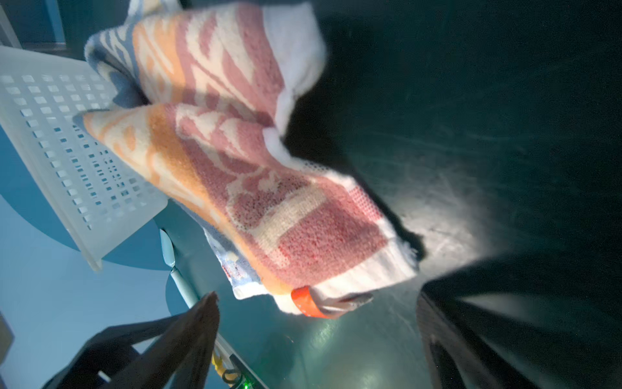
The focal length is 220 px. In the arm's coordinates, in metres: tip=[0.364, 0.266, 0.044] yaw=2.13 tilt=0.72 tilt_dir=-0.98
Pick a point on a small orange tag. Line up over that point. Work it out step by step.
Small orange tag: at (305, 301)
Spot straight below the gripper: (327, 285)
Error right in the picture ≈ -0.009 m
Error up in the picture ≈ -0.012 m
Picture right, in the arm's axes = (cos(yaw), sin(yaw)) = (cos(2.13), sin(2.13)) = (-0.531, 0.848)
Picture up, in the arm's axes = (-sin(yaw), cos(yaw)) = (-0.848, -0.531)
Move = error right × picture right + error up × picture up = -0.009 × (-0.531, 0.848) + (-0.012) × (-0.848, -0.531) = (0.015, -0.001) m
New position = tip + move = (0.364, 0.266) + (0.015, -0.001) = (0.379, 0.265) m
Length of the move = √(0.015² + (-0.001)²) = 0.015 m
Already lined up (within 0.02 m)? 0.015 < 0.02, so yes
